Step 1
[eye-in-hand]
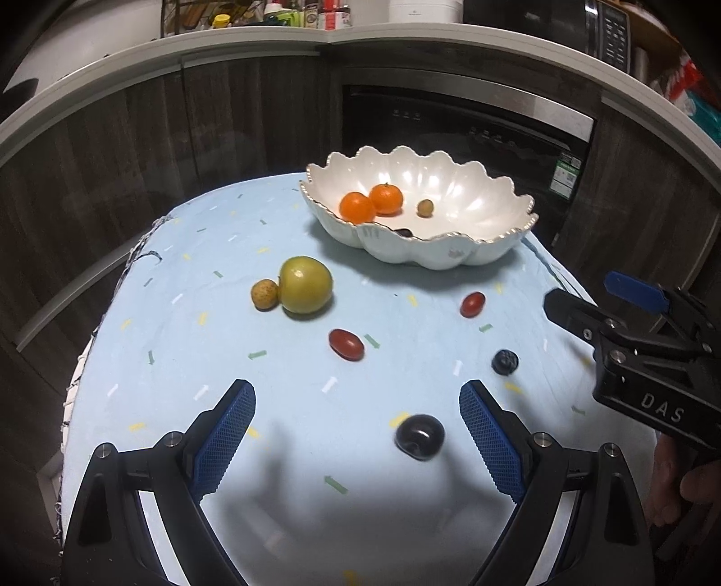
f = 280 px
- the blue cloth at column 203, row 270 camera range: 27 cm
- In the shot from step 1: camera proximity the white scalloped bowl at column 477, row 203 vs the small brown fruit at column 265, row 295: the small brown fruit
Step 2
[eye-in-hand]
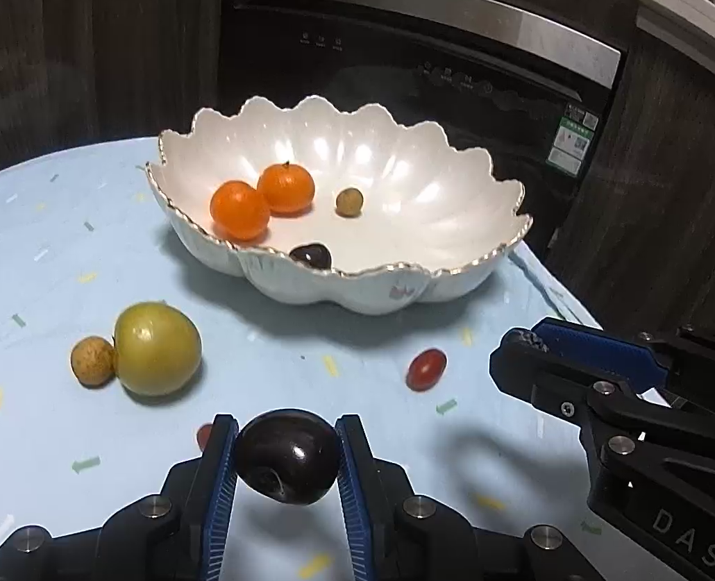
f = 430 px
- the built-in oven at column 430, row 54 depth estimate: 48 cm
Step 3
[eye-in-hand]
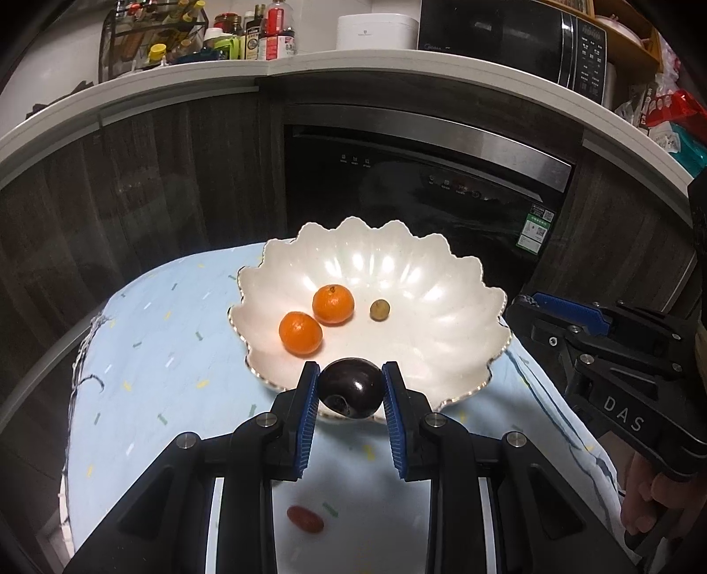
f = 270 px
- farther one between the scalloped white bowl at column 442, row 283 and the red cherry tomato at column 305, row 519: the scalloped white bowl
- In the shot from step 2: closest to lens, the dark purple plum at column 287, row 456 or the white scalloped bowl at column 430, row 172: the dark purple plum
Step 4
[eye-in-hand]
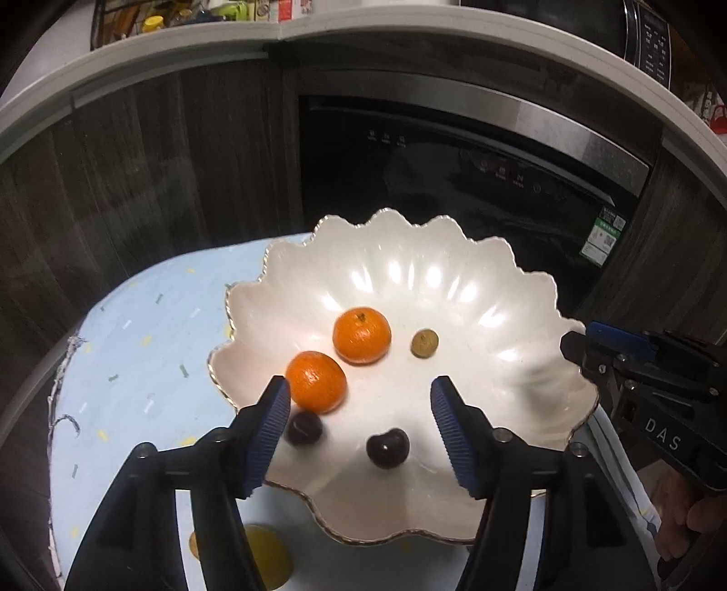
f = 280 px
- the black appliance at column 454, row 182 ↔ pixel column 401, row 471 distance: 38 cm
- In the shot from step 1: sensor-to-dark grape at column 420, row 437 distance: 14 cm
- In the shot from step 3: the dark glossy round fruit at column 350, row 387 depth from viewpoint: 10 cm
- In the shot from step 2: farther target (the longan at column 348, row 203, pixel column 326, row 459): the longan at column 348, row 203
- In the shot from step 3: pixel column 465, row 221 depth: 44 cm
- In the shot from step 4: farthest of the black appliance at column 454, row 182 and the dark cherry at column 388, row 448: the black appliance
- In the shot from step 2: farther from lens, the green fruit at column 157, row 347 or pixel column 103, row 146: pixel column 103, row 146
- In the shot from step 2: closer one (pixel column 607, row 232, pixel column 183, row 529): pixel column 183, row 529
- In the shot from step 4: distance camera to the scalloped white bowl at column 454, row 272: 27 cm
